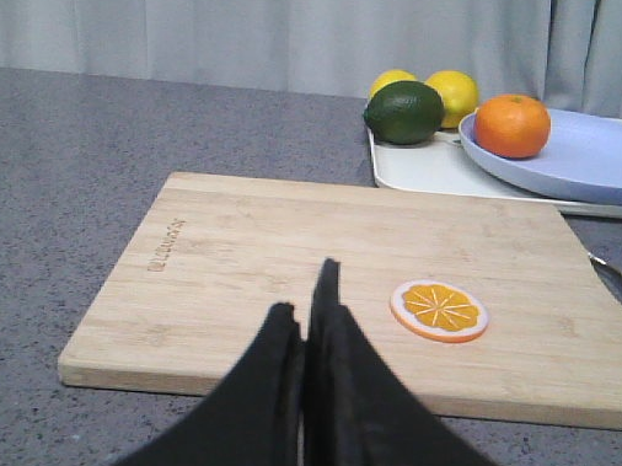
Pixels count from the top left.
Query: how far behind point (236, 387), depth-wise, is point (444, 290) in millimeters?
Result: 298
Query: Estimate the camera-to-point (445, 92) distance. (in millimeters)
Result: 680
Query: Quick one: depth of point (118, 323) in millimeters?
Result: 338
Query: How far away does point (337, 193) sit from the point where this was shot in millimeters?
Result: 502
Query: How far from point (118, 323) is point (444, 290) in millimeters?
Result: 197
